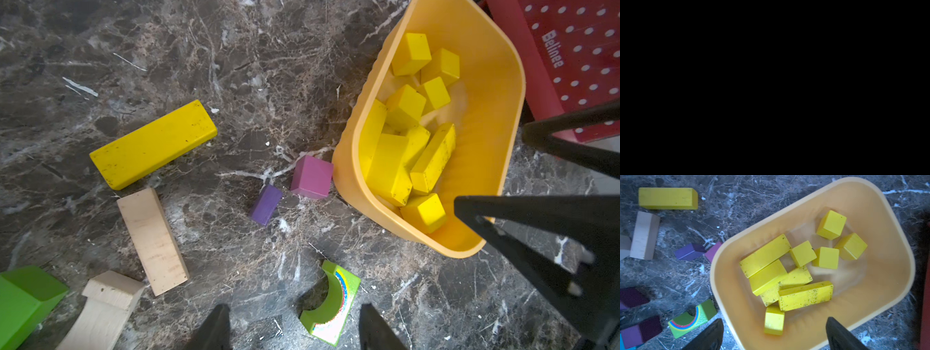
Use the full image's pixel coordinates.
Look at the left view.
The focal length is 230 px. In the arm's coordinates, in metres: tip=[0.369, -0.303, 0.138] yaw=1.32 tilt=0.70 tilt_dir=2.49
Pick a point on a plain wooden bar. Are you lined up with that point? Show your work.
Plain wooden bar: at (152, 240)
Where the gripper would land if lowered vertically: (252, 267)
Gap right in the image ≈ -0.080 m
Gap up in the image ≈ 0.025 m
Image right, in the arm's axes = (cos(yaw), sin(yaw)) = (cos(1.32), sin(1.32)) = (0.248, 0.969)
Image up, in the arm's axes = (-sin(yaw), cos(yaw)) = (-0.969, 0.248)
Move = gap right × image right + gap up × image up = -0.080 × (0.248, 0.969) + 0.025 × (-0.969, 0.248) = (-0.044, -0.071) m
Goal = tip + move = (0.369, -0.303) + (-0.044, -0.071) = (0.325, -0.374) m
Length of the move = √((-0.044)² + (-0.071)²) = 0.084 m
Lined up (within 0.02 m)? 0.084 ≥ 0.02, so no
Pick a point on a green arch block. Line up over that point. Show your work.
Green arch block: at (330, 301)
Where the gripper would land if lowered vertically: (252, 267)
Gap right in the image ≈ 0.072 m
Gap up in the image ≈ -0.031 m
Image right, in the arm's axes = (cos(yaw), sin(yaw)) = (cos(1.32), sin(1.32)) = (0.248, 0.969)
Image up, in the arm's axes = (-sin(yaw), cos(yaw)) = (-0.969, 0.248)
Move = gap right × image right + gap up × image up = 0.072 × (0.248, 0.969) + (-0.031) × (-0.969, 0.248) = (0.048, 0.062) m
Goal = tip + move = (0.369, -0.303) + (0.048, 0.062) = (0.417, -0.241) m
Length of the move = √(0.048² + 0.062²) = 0.078 m
Already lined up (within 0.02 m)? 0.078 ≥ 0.02, so no
